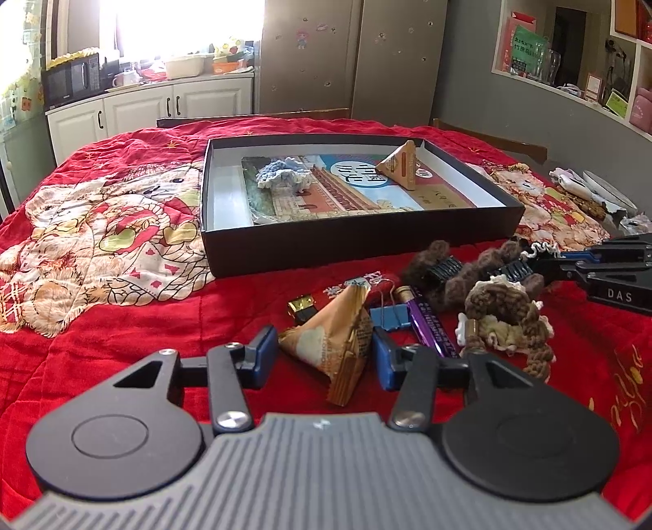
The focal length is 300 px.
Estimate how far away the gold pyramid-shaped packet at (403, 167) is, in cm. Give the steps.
True size ≈ 4.6 cm
Edge pixels: (392, 152), (415, 182)
Size in pixels = sqrt((415 - 392)^2 + (182 - 152)^2) = 38 px
Depth = focal length * true size / size in pixels = 300 * 4.6 / 38 = 36.3 cm
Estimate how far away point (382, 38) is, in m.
1.145
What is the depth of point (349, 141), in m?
0.403
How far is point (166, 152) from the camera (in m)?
0.404
